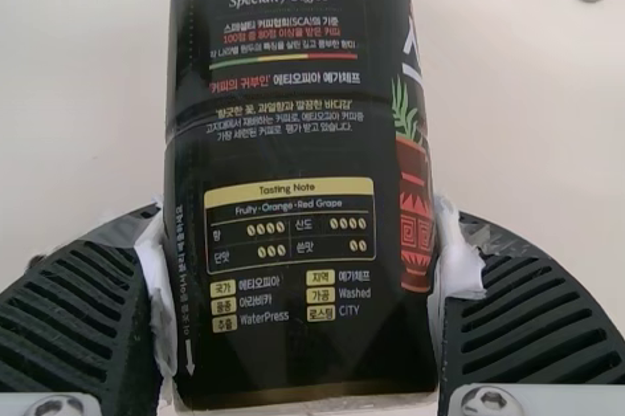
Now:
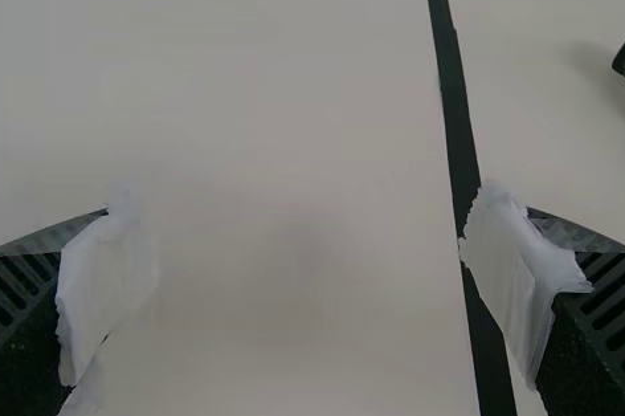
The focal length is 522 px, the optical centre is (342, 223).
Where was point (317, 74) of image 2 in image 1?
out of view
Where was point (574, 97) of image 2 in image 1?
out of view
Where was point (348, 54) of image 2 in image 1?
out of view
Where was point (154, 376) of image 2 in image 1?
out of view
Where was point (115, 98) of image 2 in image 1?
hidden
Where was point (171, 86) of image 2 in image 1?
hidden
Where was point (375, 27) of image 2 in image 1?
out of view
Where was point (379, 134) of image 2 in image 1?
out of view
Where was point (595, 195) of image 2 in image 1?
out of view
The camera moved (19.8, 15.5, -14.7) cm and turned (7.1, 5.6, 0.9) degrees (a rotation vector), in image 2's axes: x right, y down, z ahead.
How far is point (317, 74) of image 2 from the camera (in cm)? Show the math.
Match in image 1: out of view, so can't triangulate
Depth by eye ~ 38.3 cm
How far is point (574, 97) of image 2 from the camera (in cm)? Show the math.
Match in image 1: out of view, so can't triangulate
Depth by eye ~ 40.0 cm
